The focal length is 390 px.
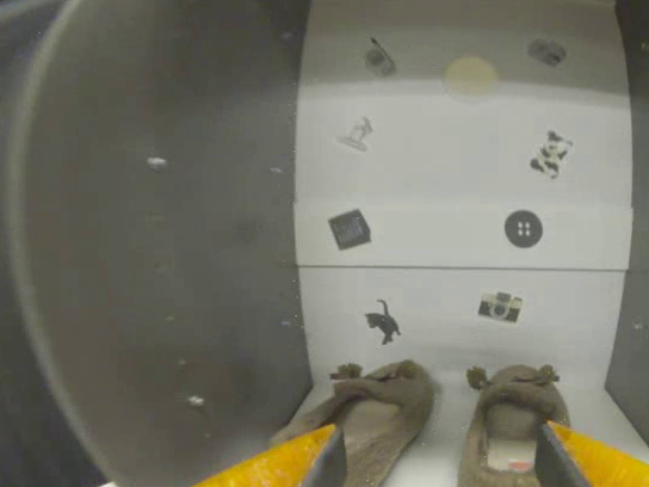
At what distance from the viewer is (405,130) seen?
35.8 cm

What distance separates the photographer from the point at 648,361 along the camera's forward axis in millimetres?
231

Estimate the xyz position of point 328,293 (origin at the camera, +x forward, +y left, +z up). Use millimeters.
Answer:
(393, -4, -57)

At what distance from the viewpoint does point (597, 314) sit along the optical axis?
313mm

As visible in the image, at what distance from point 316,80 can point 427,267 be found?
256 mm

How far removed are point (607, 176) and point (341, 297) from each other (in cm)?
30.8

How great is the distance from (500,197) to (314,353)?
268 mm

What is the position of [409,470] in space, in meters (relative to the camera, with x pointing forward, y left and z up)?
(0.245, -0.055, -0.203)

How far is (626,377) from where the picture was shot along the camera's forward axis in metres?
0.265

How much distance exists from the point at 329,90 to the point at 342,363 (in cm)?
33.2

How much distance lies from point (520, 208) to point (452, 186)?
0.230 ft

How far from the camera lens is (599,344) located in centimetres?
31.3

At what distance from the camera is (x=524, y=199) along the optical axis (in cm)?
32.9

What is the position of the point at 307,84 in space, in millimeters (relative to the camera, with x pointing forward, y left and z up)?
(382, 30, 195)

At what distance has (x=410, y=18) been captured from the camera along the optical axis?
0.345m

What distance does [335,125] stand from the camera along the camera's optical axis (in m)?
0.377

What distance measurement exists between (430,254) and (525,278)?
99 mm

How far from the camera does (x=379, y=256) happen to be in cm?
37.4

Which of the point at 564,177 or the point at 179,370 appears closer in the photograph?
the point at 179,370
